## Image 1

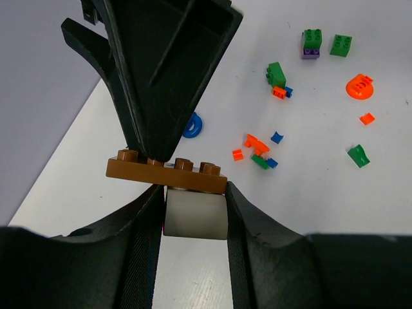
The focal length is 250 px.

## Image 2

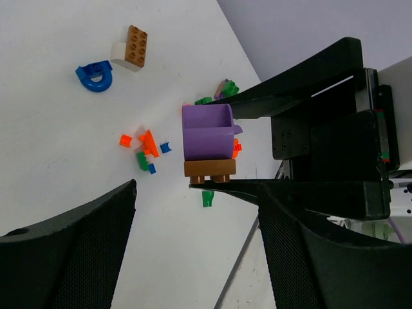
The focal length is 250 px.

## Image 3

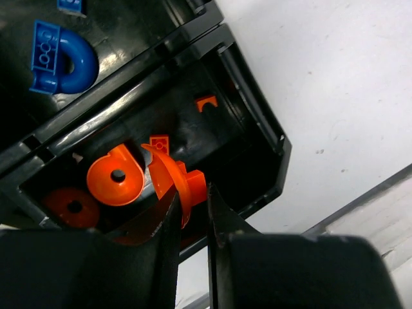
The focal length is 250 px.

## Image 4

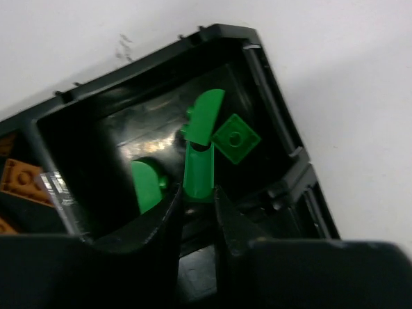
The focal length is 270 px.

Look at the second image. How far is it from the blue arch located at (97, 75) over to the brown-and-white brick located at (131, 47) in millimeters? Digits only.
74

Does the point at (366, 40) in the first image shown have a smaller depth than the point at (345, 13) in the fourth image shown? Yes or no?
No.

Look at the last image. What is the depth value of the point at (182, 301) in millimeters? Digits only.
265

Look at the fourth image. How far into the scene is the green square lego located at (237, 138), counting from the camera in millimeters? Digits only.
232

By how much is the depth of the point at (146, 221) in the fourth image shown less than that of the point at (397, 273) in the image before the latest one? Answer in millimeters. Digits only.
271

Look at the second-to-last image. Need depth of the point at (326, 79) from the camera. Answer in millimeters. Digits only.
243

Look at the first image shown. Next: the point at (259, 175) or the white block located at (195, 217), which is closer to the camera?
white block located at (195, 217)

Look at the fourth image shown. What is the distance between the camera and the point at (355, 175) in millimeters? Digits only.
261

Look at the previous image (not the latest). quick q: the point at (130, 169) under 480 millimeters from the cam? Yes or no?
Yes.

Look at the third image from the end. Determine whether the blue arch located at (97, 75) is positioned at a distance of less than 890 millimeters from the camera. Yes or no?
Yes.

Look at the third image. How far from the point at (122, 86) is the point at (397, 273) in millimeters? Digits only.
448

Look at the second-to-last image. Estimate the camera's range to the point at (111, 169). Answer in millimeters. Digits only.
216

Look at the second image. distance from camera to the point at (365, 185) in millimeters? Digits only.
130

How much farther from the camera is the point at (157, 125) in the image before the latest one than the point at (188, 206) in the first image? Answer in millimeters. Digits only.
104

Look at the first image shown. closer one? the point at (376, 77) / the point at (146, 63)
point at (146, 63)

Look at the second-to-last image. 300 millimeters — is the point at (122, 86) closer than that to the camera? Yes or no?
Yes.

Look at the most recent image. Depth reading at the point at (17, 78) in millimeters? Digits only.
252

